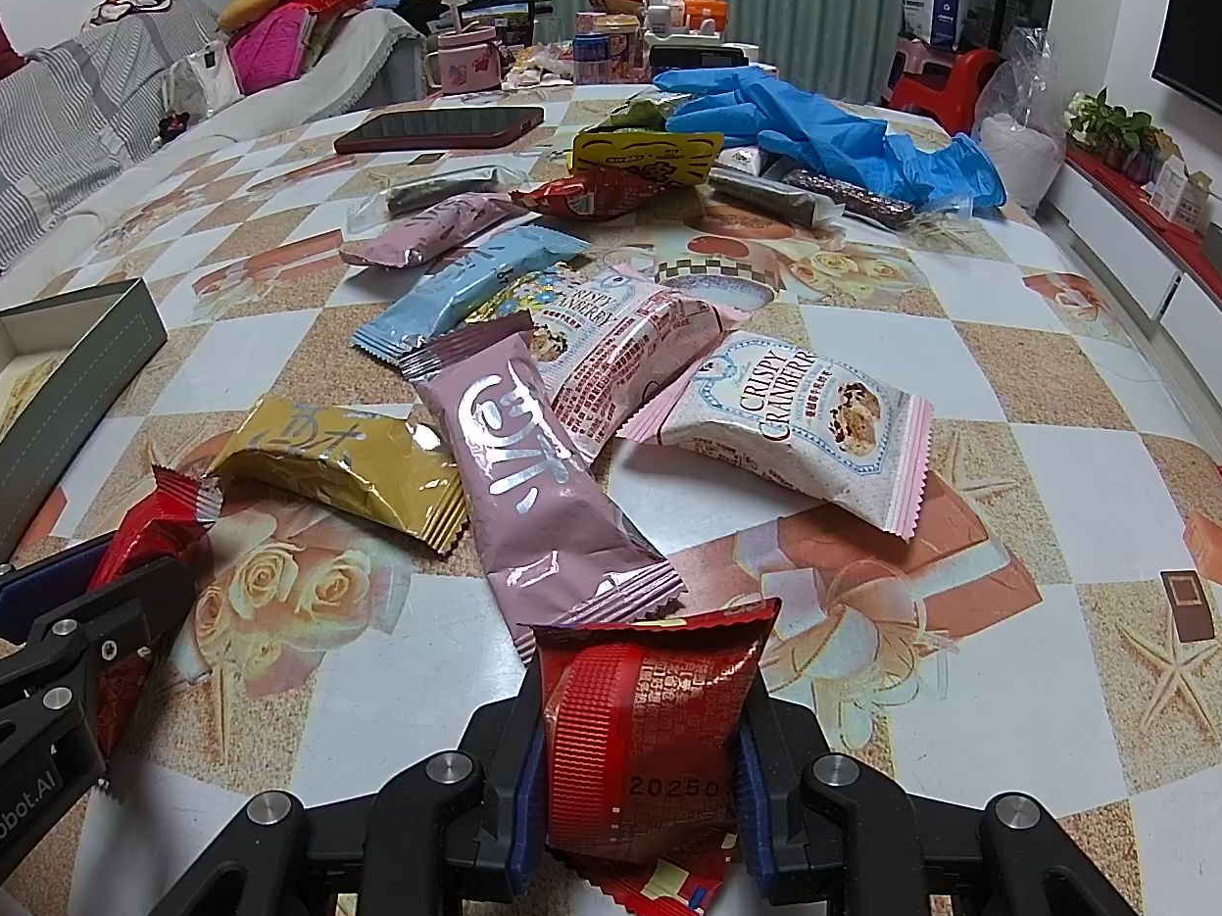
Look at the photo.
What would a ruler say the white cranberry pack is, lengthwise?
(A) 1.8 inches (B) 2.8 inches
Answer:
B
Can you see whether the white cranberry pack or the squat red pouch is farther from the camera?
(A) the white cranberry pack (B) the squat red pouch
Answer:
A
